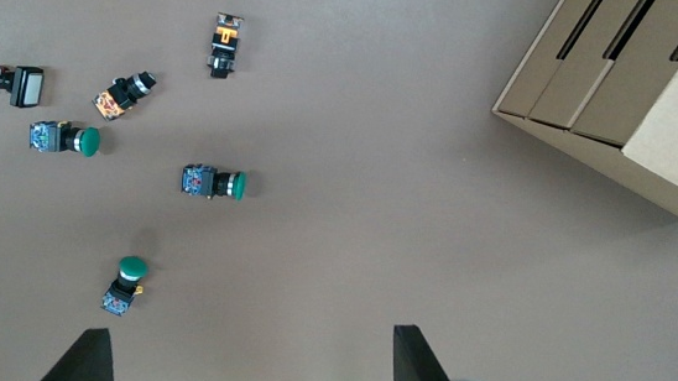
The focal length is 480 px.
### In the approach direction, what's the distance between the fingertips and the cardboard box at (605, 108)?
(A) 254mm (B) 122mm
A

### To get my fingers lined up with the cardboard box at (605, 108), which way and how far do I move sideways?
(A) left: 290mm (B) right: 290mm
B

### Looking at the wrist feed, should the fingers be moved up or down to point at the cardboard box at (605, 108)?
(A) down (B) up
B

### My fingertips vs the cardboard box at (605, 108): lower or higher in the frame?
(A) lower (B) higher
A

